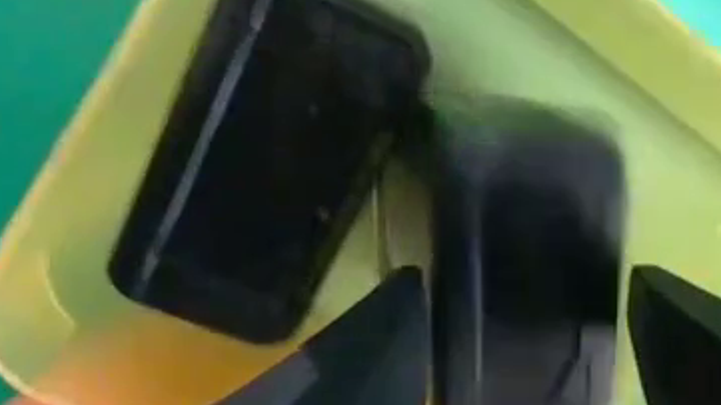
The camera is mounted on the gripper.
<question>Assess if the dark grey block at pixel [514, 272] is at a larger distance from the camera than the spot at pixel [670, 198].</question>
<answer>no</answer>
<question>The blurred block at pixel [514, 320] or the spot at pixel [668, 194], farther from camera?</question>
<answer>the spot at pixel [668, 194]</answer>
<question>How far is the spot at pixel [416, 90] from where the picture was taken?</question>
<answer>about 96 millimetres</answer>
